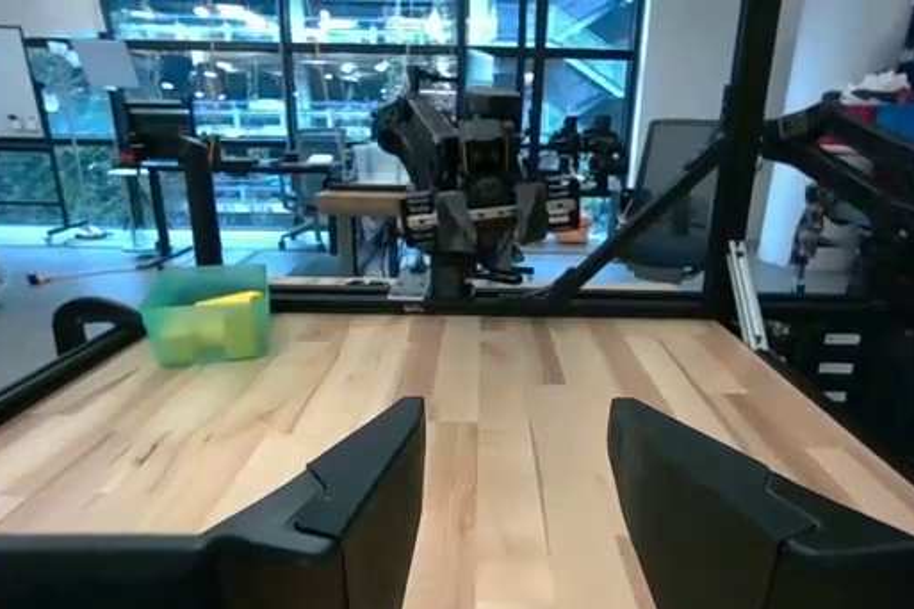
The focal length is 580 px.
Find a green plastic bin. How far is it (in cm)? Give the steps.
Location: (220, 332)
Edge pixels: (144, 320), (270, 310)
Size in the image = √((270 - 144)² + (320 - 310)²) = 126 px
Physical size ≈ 11.6 cm
Depth = focal length · physical size / size in the image = 580 · 11.6 / 126 = 53.4 cm
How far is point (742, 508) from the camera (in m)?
0.065
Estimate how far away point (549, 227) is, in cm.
59.8
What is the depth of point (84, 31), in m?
3.121
